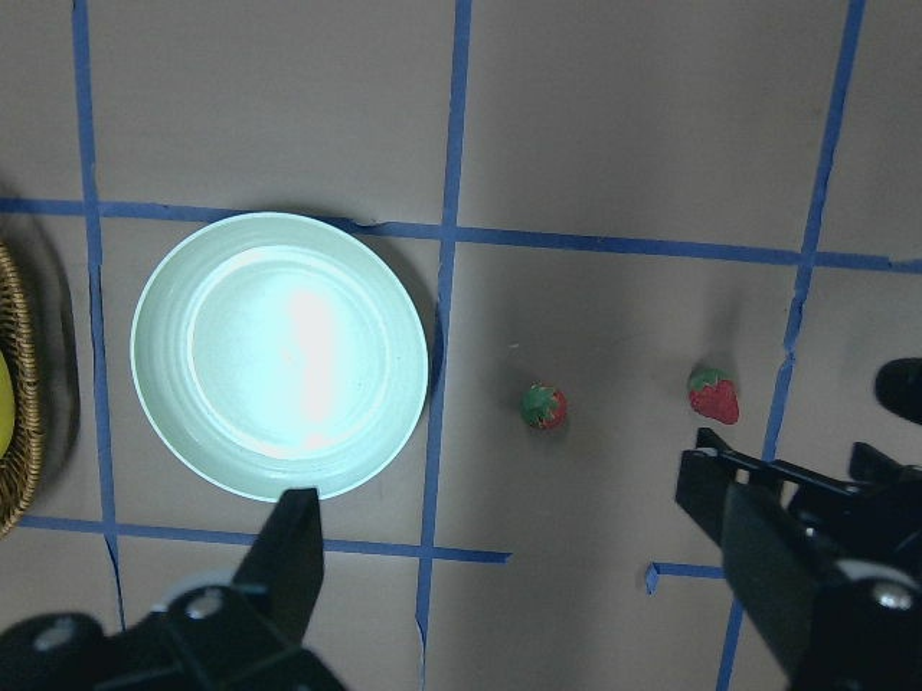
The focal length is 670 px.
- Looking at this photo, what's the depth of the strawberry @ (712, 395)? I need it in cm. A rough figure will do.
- about 44 cm
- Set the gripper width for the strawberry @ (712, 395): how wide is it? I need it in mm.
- about 29 mm
